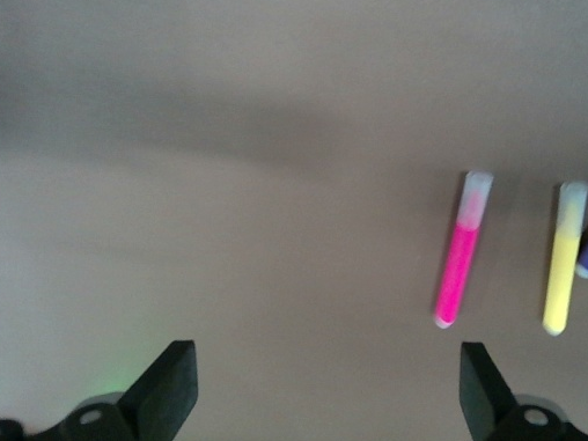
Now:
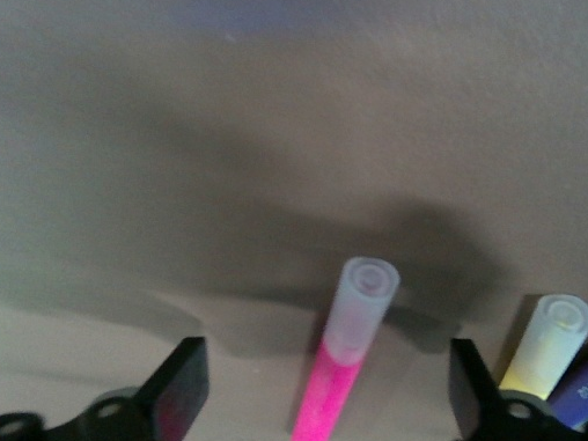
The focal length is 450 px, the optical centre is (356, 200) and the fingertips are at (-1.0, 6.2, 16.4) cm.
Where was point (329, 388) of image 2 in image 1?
[462, 248]
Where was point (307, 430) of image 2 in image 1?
[453, 283]
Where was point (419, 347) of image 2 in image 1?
[508, 216]
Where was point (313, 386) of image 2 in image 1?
[453, 248]
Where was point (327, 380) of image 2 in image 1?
[461, 243]
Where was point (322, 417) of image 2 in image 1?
[458, 273]
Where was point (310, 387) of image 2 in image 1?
[451, 249]
